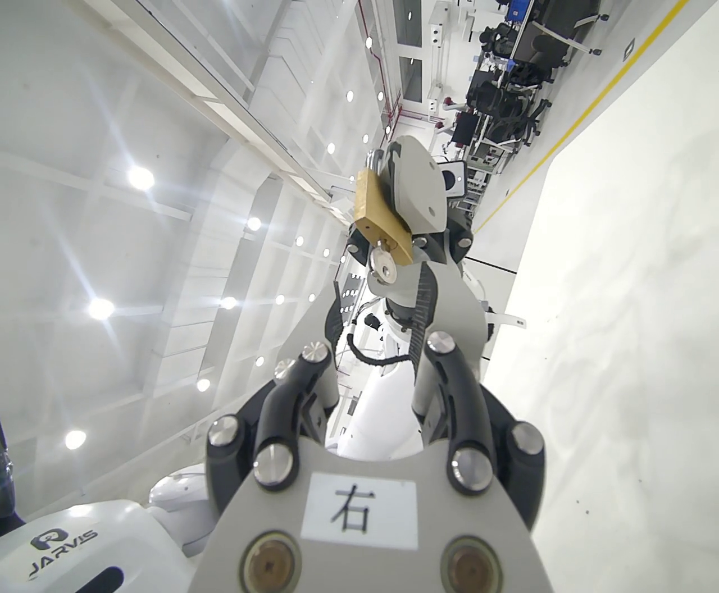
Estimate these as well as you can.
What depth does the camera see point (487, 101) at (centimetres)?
436.8
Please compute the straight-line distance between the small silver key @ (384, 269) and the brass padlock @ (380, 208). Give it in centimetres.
3.9
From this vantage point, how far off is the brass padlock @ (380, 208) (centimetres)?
17.1
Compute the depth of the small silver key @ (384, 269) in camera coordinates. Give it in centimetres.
17.5
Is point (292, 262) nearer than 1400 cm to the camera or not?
Yep.
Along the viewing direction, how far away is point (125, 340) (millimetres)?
3502
